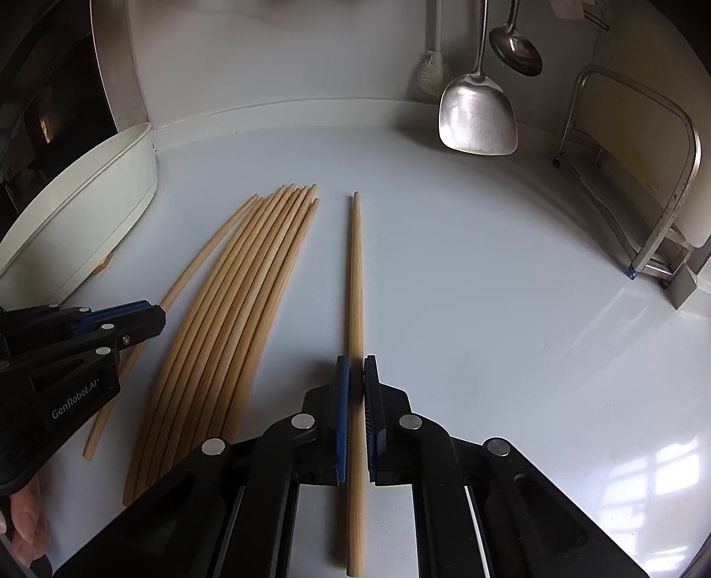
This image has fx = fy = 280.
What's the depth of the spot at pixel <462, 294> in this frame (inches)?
About 6.3 in.
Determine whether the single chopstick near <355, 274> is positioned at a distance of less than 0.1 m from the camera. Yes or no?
No.
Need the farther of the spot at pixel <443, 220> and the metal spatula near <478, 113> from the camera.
The metal spatula near <478, 113>.
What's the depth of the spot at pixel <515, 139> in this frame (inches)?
About 10.1 in.
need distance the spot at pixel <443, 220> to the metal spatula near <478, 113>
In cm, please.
About 15.7 cm.
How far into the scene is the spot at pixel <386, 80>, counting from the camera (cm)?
About 30.3 cm.
